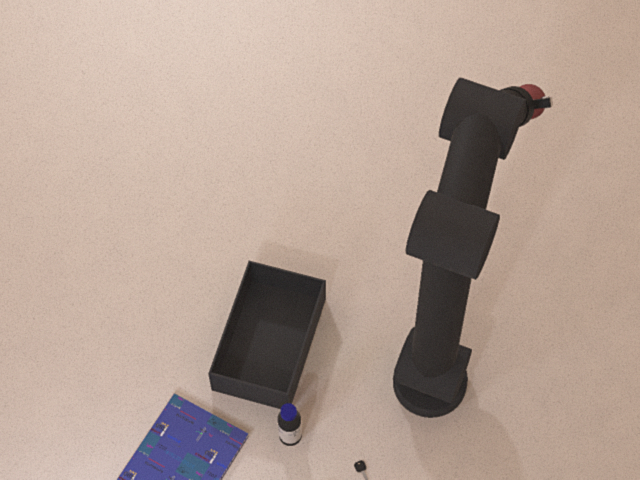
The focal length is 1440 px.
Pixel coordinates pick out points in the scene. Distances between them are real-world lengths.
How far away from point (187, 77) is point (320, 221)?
1.525ft

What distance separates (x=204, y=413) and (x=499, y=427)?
566 millimetres

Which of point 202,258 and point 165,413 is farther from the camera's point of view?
point 202,258

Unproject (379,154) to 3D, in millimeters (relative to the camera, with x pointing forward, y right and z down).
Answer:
(3042, 126, -181)

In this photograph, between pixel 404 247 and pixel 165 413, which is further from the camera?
pixel 404 247

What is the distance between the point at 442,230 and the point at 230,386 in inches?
27.46

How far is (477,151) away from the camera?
7.668ft

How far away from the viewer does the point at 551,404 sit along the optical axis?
9.083ft

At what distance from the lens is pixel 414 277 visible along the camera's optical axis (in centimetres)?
290.2

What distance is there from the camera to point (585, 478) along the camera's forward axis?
269.7 centimetres

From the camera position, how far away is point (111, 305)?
2.879 m

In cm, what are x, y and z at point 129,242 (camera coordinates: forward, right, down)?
(294.7, -39.1, 0.5)

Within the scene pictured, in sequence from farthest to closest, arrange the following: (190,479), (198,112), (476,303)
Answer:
(198,112) > (476,303) > (190,479)

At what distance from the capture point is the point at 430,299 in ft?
7.872

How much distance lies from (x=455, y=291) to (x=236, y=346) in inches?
24.56

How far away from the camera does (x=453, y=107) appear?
240.5cm

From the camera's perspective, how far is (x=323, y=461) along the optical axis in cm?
271.8
